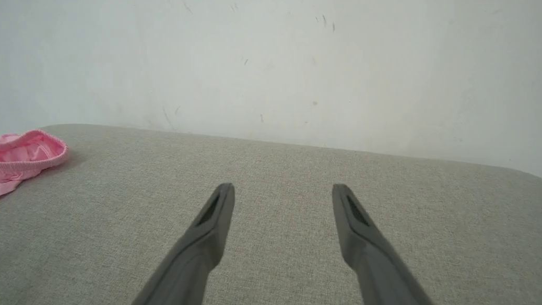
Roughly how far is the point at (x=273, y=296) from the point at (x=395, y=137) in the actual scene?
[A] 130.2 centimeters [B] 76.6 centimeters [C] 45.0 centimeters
C
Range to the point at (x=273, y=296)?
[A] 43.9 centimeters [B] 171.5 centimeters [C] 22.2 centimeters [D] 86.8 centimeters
C
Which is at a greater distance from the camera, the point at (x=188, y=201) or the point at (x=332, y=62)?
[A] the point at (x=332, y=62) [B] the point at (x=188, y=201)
A
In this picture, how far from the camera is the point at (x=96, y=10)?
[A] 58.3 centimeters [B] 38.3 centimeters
A
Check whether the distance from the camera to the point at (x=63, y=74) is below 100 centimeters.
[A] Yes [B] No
A
